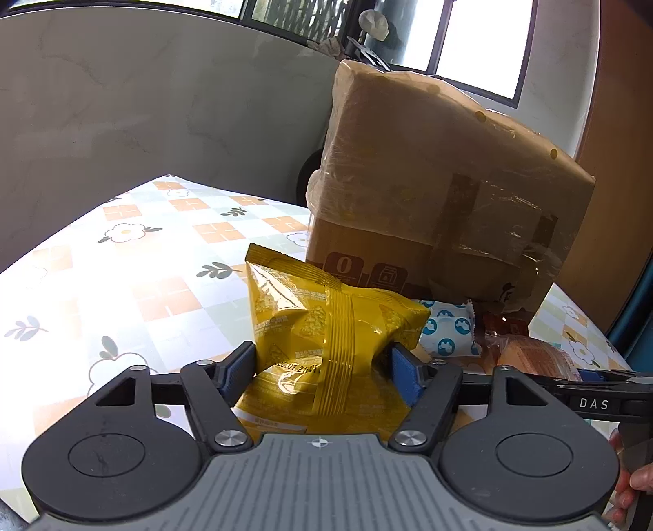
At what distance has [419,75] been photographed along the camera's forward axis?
0.187 metres

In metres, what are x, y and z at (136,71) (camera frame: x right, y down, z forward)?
(-0.609, -0.659, 0.685)

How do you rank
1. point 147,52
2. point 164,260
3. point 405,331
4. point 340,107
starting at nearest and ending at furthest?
point 405,331
point 340,107
point 164,260
point 147,52

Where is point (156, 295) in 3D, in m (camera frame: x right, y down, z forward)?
(-0.147, 0.019, 0.239)

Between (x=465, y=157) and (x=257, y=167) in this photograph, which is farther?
(x=257, y=167)

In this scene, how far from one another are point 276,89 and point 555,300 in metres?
1.293

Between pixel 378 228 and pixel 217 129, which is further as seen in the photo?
pixel 217 129

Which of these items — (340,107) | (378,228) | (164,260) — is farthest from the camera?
(164,260)

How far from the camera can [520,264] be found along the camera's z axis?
25.2 cm

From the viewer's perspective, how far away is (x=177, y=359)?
0.190 meters

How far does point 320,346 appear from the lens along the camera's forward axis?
12.3 centimetres

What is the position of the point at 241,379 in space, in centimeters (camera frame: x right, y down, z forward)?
(-3.2, 4.1, 11.1)

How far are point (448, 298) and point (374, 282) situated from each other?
7.7 cm

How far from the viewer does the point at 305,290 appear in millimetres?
143

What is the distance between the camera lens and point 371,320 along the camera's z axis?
5.33 inches

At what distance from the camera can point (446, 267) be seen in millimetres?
258

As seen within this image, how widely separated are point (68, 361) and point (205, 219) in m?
0.278

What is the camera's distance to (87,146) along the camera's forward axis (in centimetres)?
69.7

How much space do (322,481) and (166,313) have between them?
220 mm

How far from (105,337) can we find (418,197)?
26.6cm

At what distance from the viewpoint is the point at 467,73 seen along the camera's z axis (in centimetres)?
116.9

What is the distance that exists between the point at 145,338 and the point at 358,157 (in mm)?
209

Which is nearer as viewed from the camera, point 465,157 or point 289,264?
point 289,264
